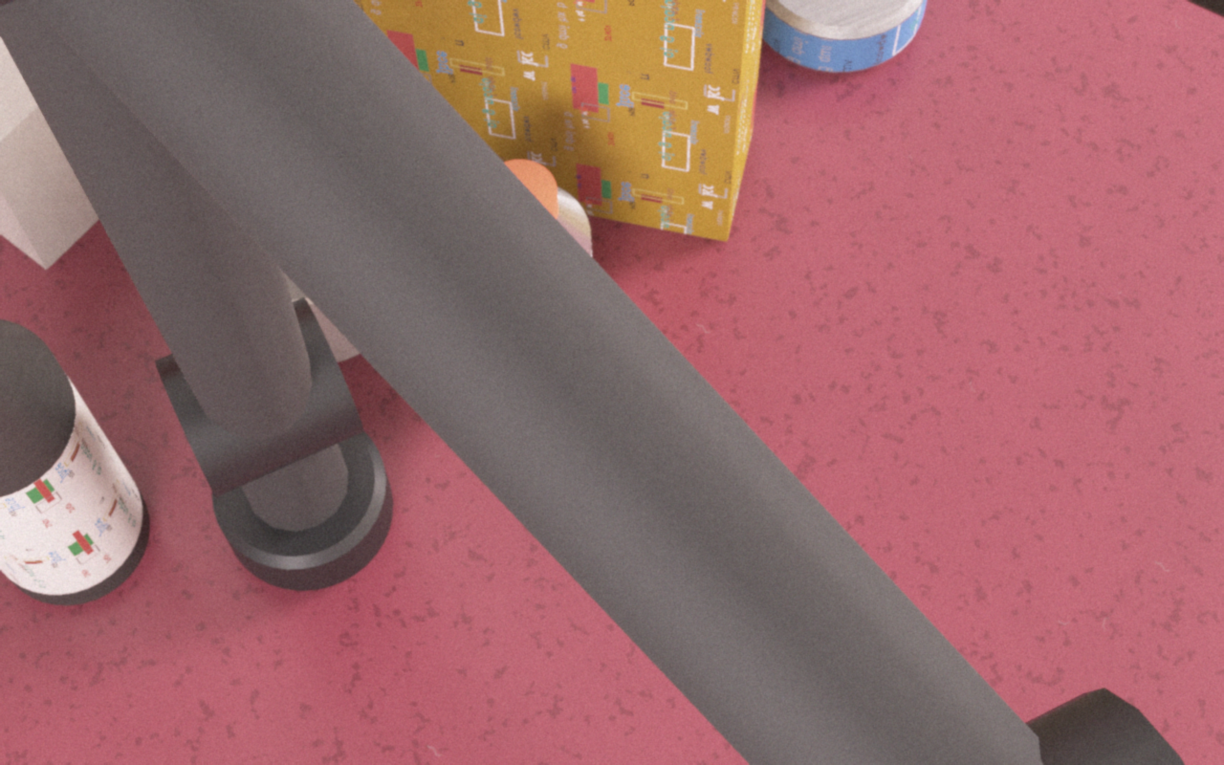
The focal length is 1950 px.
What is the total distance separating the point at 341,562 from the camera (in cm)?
79.4

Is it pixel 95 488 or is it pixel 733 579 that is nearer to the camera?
pixel 733 579

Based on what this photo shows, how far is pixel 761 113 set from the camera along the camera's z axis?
911mm

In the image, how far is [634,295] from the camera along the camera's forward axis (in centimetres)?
87.1

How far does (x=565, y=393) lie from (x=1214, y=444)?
57.6cm

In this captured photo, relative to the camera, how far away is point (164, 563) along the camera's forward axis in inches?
32.31

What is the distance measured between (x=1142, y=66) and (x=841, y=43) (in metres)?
0.147

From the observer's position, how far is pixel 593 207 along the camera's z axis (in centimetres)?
88.1

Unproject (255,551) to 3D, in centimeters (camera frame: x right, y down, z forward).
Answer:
(-14.4, 6.8, 78.6)

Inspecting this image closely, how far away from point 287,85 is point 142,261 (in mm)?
198

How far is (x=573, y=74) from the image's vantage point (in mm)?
786

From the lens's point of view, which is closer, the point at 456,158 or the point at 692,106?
the point at 456,158

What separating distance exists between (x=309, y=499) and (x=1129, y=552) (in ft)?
1.119

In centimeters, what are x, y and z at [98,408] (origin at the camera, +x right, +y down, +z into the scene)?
(-22.4, 1.1, 85.1)

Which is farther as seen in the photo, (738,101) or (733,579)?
(738,101)

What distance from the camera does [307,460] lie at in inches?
29.02

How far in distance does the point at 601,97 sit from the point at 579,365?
1.580ft

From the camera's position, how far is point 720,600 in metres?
0.331

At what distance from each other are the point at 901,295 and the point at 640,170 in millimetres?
131

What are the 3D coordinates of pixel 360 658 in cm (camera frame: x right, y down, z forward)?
(-10.4, 11.4, 80.2)

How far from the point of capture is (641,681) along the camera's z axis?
0.796 metres
